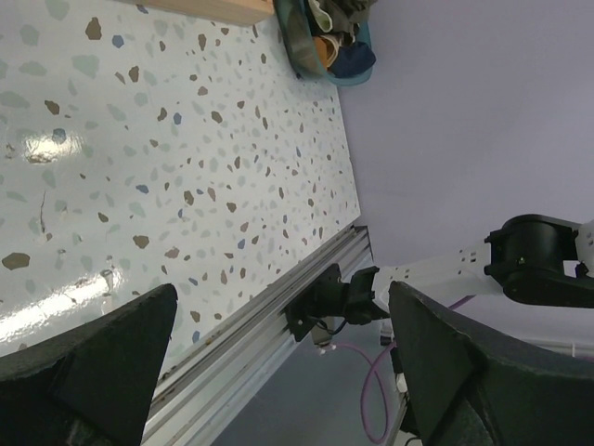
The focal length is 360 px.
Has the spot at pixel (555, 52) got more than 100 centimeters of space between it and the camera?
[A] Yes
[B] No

[B] No

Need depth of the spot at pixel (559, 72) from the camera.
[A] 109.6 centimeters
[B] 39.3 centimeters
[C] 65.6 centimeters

[C] 65.6 centimeters

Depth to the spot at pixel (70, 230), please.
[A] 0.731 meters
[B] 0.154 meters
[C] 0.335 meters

[C] 0.335 meters

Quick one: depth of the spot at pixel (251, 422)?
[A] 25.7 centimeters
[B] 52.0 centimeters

[B] 52.0 centimeters

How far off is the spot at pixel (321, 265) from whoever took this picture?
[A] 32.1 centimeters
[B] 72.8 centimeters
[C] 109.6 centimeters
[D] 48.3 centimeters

[B] 72.8 centimeters

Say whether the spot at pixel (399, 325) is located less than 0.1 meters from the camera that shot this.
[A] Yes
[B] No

[B] No

